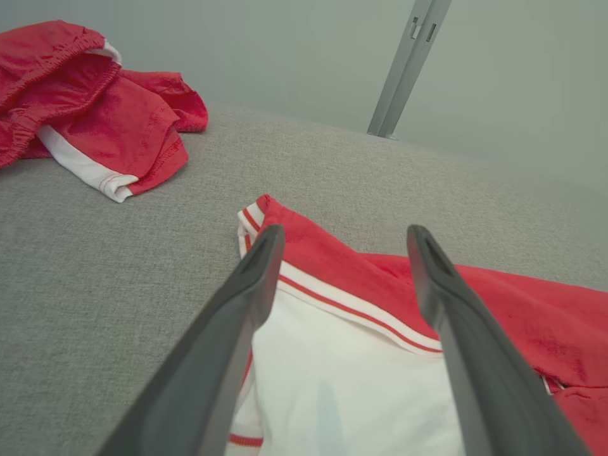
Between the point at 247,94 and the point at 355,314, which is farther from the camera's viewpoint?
the point at 247,94

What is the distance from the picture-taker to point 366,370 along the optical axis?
0.594 ft

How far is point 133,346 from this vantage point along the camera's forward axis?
17.1cm

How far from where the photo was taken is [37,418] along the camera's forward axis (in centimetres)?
14.4

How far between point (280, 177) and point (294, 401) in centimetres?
19.1

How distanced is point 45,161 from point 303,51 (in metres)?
0.424

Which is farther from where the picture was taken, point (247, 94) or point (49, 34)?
point (247, 94)

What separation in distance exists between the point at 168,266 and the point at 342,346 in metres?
0.120

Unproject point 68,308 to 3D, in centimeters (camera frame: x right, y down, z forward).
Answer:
(-12.6, 4.3, 17.6)

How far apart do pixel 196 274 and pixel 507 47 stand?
0.625 m

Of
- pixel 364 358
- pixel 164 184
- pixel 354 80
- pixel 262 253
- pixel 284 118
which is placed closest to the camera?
pixel 262 253

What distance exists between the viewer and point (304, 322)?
189 millimetres

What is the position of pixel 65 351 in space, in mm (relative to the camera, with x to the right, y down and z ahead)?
(-118, 62, 163)

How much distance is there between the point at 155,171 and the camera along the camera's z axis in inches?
9.99

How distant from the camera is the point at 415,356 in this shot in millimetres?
189

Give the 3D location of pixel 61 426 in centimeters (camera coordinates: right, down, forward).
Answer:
(-10.7, 8.8, 14.4)

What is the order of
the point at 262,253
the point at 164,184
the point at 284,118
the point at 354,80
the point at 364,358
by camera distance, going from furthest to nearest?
the point at 354,80 > the point at 284,118 > the point at 164,184 > the point at 364,358 > the point at 262,253

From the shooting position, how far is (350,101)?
1.907 ft

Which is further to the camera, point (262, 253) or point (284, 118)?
point (284, 118)

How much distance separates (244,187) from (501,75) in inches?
21.80

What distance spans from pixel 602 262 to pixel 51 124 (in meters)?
0.553

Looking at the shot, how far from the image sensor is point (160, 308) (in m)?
0.187

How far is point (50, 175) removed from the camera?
0.237m
